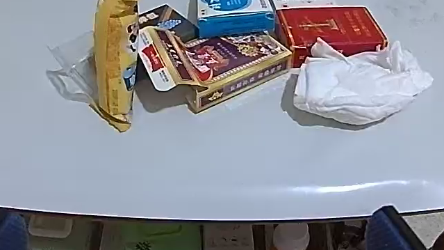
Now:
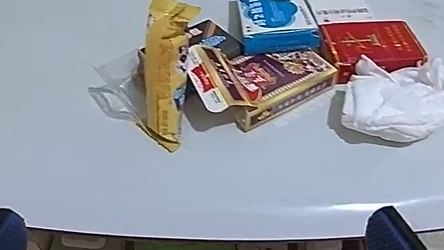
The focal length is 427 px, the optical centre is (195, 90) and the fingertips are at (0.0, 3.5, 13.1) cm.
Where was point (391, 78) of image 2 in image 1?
[347, 61]
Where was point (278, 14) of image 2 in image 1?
out of view
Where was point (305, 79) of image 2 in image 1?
[258, 61]
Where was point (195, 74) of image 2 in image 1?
[145, 54]
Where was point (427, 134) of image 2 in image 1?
[384, 116]
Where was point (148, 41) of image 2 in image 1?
[97, 20]
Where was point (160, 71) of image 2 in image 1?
[109, 50]
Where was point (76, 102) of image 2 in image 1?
[33, 85]
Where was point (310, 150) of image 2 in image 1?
[262, 132]
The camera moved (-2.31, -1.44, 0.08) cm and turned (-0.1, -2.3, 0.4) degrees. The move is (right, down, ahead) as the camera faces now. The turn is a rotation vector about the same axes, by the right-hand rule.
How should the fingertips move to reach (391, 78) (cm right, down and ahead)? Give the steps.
Match in image 1: (347, 61)
Lens distortion: too large to triangulate
Depth: about 30.6 cm
Right of the camera: about 15.2 cm
Down from the camera: about -0.9 cm
From the fingertips = (right, down, depth) - fingertips = (15.2, -0.9, 30.6) - (0.0, 3.5, 13.1) = (15.2, -4.4, 17.5) cm
Between the fingers? no
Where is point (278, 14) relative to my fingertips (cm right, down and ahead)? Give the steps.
Match in image 1: out of view, so can't triangulate
Depth: about 35.3 cm
Right of the camera: about 7.0 cm
Down from the camera: about -6.4 cm
From the fingertips = (right, down, depth) - fingertips = (7.0, -6.4, 35.3) - (0.0, 3.5, 13.1) = (7.0, -9.9, 22.2) cm
Between the fingers? no
